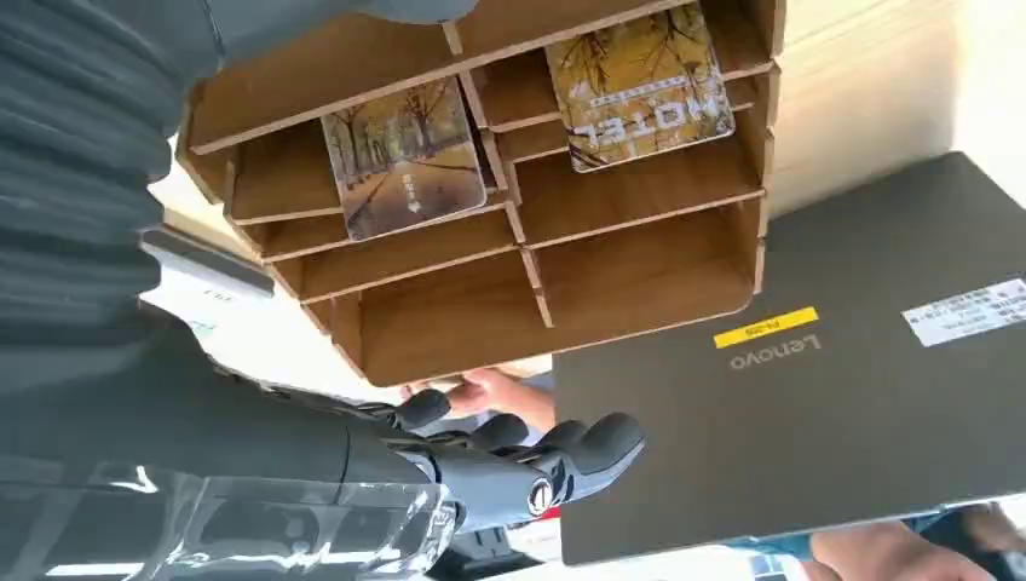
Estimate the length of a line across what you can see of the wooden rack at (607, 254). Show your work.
Physical span ≈ 21.6 cm
Edge pixels: (226, 215), (771, 156)
Apparent span = √((771 − 226)² + (215 − 156)²) = 548 px
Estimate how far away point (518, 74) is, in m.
0.198
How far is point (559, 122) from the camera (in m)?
0.209
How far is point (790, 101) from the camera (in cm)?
33.4
